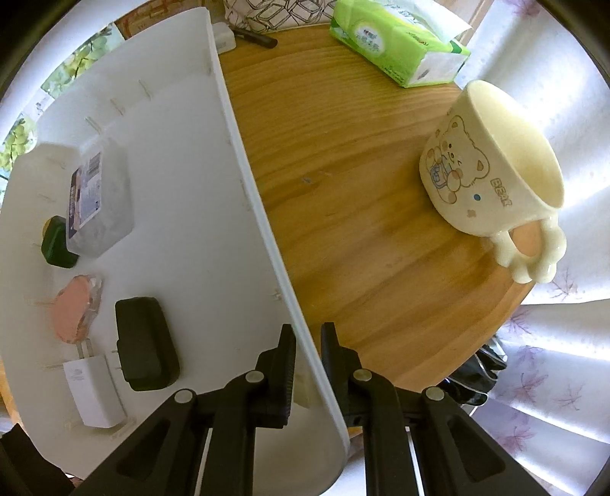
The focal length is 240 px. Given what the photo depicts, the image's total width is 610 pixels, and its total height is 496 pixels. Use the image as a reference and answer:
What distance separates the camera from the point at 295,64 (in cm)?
21.6
